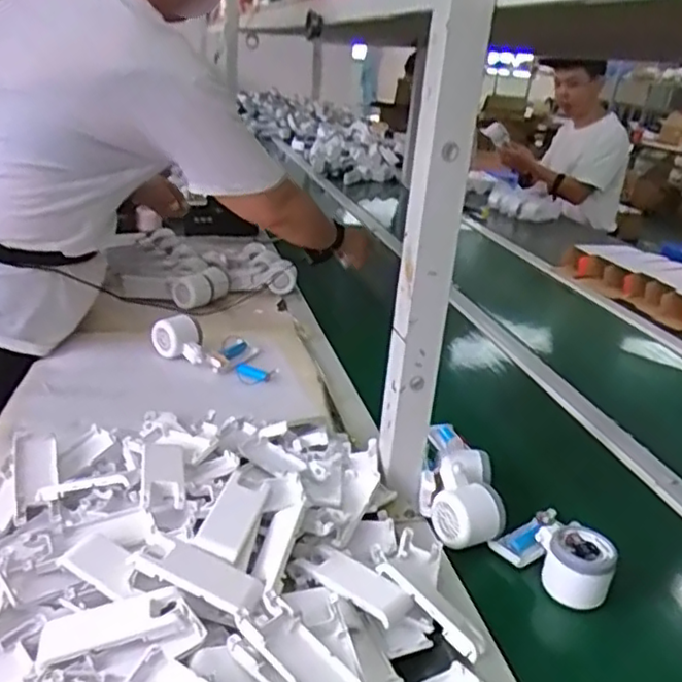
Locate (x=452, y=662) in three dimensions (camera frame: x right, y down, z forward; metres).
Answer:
(0.086, 0.248, 0.523)

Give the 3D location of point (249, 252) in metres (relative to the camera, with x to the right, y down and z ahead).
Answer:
(-0.190, -0.183, 1.410)

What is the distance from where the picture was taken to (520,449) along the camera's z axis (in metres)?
0.911

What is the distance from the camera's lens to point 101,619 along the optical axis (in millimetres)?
496

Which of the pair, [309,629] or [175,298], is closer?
[309,629]

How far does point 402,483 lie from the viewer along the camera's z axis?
71.7 centimetres

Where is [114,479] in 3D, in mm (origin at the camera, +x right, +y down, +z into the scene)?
(-206, 126, 617)

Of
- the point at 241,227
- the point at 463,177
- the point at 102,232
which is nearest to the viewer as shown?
the point at 463,177

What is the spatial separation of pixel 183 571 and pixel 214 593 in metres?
0.031

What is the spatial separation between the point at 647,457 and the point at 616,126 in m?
2.068

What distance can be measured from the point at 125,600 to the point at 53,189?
60.9cm

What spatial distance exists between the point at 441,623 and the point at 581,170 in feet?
8.122

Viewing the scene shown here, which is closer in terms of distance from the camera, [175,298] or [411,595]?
[411,595]

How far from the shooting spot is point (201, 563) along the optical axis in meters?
0.538

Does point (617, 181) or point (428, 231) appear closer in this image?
point (428, 231)

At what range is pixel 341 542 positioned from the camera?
2.017ft

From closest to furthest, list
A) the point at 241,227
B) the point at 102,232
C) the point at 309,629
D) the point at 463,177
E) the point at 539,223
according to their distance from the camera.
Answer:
the point at 309,629 < the point at 463,177 < the point at 102,232 < the point at 241,227 < the point at 539,223

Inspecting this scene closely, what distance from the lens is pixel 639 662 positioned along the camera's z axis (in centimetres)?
70.7

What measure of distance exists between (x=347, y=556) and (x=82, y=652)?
0.743 feet

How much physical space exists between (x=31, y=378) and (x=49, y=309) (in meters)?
0.123

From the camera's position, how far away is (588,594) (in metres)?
0.614

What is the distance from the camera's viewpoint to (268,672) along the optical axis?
0.474m

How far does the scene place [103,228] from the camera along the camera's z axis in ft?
3.282
